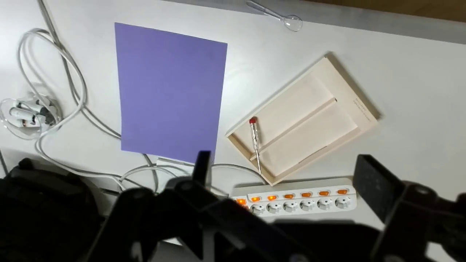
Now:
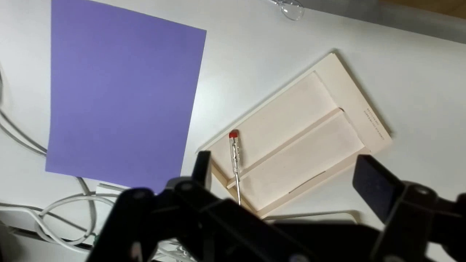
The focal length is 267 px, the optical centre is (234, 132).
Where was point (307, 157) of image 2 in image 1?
[311, 136]
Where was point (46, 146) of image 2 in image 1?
[120, 132]
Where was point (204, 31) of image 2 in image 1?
[226, 44]
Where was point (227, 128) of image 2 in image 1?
[248, 116]
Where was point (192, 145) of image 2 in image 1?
[223, 128]
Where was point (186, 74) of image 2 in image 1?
[215, 77]
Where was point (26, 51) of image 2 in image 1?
[101, 67]
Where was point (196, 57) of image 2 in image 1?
[221, 64]
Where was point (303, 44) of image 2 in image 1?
[303, 49]
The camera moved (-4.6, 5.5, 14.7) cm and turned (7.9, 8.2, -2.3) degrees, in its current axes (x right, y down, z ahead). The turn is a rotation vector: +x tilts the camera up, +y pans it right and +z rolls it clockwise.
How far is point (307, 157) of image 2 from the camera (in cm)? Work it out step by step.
In image 1: (311, 136)
Lens distortion: small
Corrected for the turn = (311, 136) rotated by (-7.9, -8.2, 2.3) degrees = (271, 175)
Disparity in x = 271 - 307 = -36 px
Pixels from centre = 271 - 234 = 37 px
Depth = (focal length * move right - pixels from centre * move ahead) / disparity = (267 * (-4.6) - 37 * 14.7) / (-36) = (-1228.2 - 543.9) / (-36) = -1772.1 / (-36) = 49.2 cm
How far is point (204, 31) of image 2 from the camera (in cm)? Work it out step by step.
In image 1: (226, 44)
Lens distortion: small
Corrected for the turn = (226, 44) rotated by (-7.9, -8.2, 2.3) degrees = (191, 81)
Disparity in y = 81 - 31 = 50 px
Pixels from centre = 81 - 132 = -51 px
Depth = (focal length * move down - pixels from centre * move ahead) / disparity = (267 * 5.5 - (-51) * 14.7) / 50 = (1468.5 - (-749.7)) / 50 = 2218.2 / 50 = 44.4 cm
